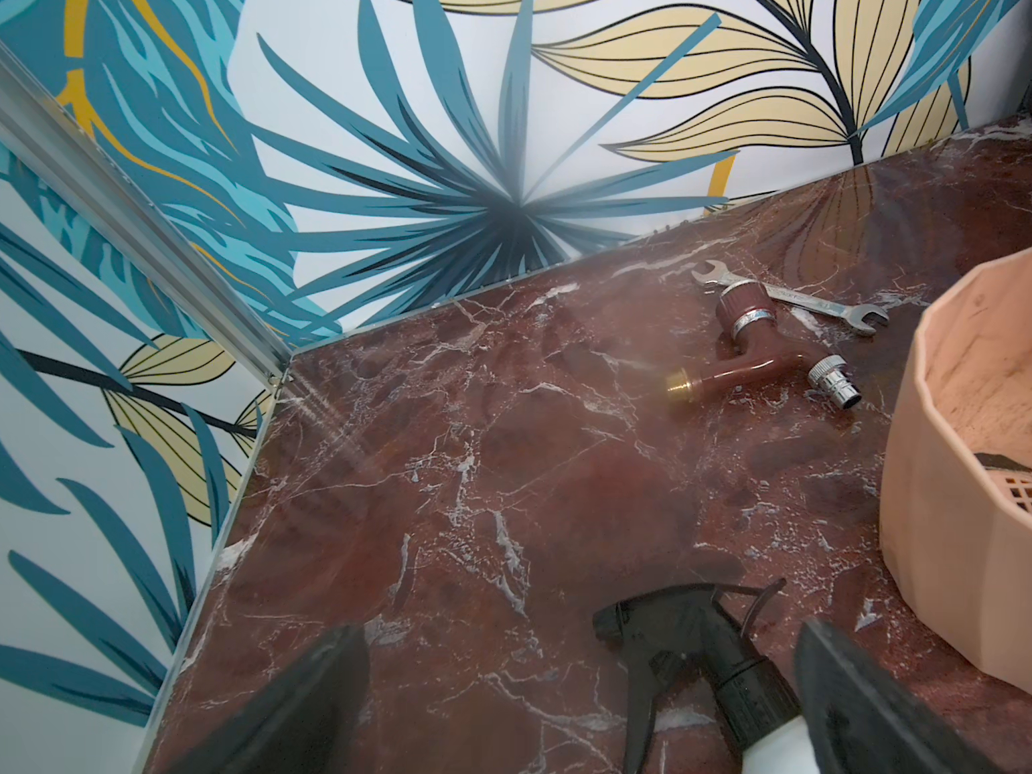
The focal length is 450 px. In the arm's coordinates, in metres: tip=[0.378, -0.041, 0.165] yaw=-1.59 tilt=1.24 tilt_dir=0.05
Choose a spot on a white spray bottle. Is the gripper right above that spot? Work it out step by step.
White spray bottle: pixel (771, 750)
Going straight down, the gripper lands at: (644, 743)
Gap right in the picture ≈ 0.048 m
Gap up in the picture ≈ -0.006 m
Picture right, in the arm's axes = (cos(yaw), sin(yaw)) = (cos(-1.59), sin(-1.59)) = (-0.019, -1.000)
Picture up, in the arm's axes = (-sin(yaw), cos(yaw)) = (1.000, -0.019)
Move = gap right * picture right + gap up * picture up = 0.048 * (-0.019, -1.000) + (-0.006) * (1.000, -0.019) = (-0.007, -0.048) m
Goal = tip + move = (0.378, -0.041) + (-0.007, -0.048) = (0.371, -0.089) m
Length of the move = sqrt((-0.007)^2 + (-0.048)^2) = 0.049 m
Lined up (within 0.02 m)? 0.049 >= 0.02, so no
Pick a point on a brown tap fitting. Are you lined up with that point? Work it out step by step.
Brown tap fitting: pixel (747, 363)
Going straight down, the gripper lands at: (644, 743)
Gap right in the picture ≈ 0.088 m
Gap up in the picture ≈ 0.187 m
Picture right, in the arm's axes = (cos(yaw), sin(yaw)) = (cos(-1.59), sin(-1.59)) = (-0.019, -1.000)
Picture up, in the arm's axes = (-sin(yaw), cos(yaw)) = (1.000, -0.019)
Move = gap right * picture right + gap up * picture up = 0.088 * (-0.019, -1.000) + 0.187 * (1.000, -0.019) = (0.185, -0.092) m
Goal = tip + move = (0.378, -0.041) + (0.185, -0.092) = (0.563, -0.133) m
Length of the move = sqrt(0.185^2 + (-0.092)^2) = 0.207 m
Lined up (within 0.02 m)? 0.207 >= 0.02, so no
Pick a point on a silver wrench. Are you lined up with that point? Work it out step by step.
Silver wrench: pixel (822, 306)
Going straight down, the gripper lands at: (644, 743)
Gap right in the picture ≈ 0.157 m
Gap up in the picture ≈ 0.243 m
Picture right, in the arm's axes = (cos(yaw), sin(yaw)) = (cos(-1.59), sin(-1.59)) = (-0.019, -1.000)
Picture up, in the arm's axes = (-sin(yaw), cos(yaw)) = (1.000, -0.019)
Move = gap right * picture right + gap up * picture up = 0.157 * (-0.019, -1.000) + 0.243 * (1.000, -0.019) = (0.240, -0.162) m
Goal = tip + move = (0.378, -0.041) + (0.240, -0.162) = (0.618, -0.203) m
Length of the move = sqrt(0.240^2 + (-0.162)^2) = 0.290 m
Lined up (within 0.02 m)? 0.290 >= 0.02, so no
